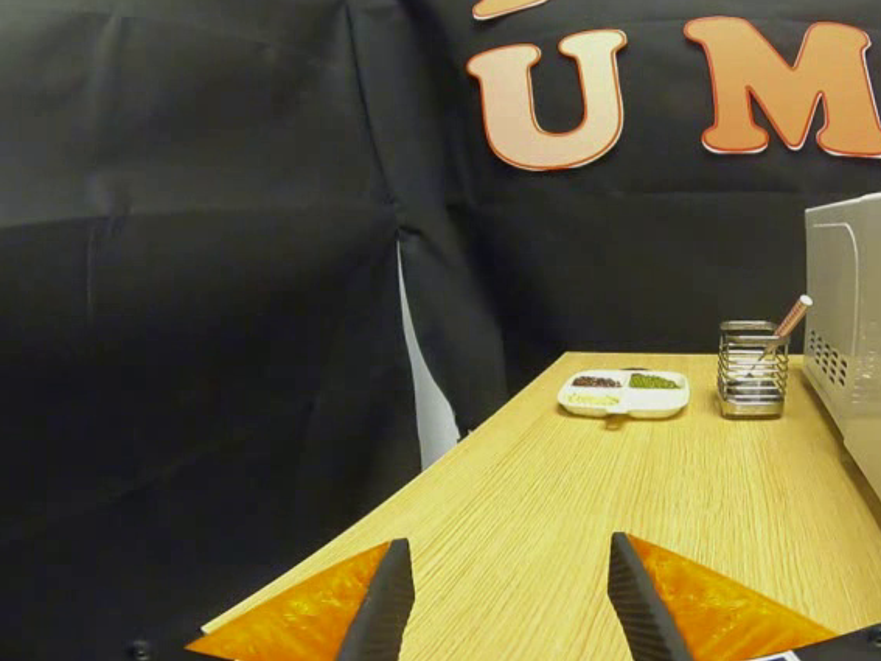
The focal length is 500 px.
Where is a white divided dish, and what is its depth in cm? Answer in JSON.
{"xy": [622, 400], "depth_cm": 59.0}
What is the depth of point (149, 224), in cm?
52.2
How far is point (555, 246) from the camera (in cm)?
95.6
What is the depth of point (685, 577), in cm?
11.3
